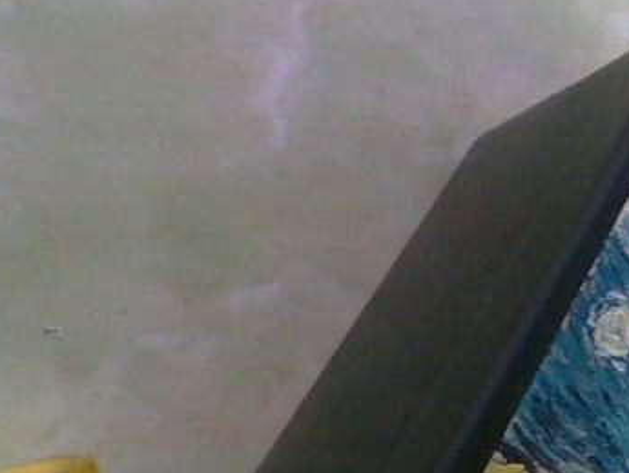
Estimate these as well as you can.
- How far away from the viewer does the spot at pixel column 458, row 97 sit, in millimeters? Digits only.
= 198
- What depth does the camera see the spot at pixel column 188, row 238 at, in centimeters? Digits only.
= 17.1
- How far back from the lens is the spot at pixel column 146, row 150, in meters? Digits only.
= 0.172
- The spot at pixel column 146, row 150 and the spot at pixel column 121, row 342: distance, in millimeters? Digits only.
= 44
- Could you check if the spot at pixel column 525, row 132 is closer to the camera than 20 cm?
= yep
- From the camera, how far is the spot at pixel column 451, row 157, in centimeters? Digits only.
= 19.5
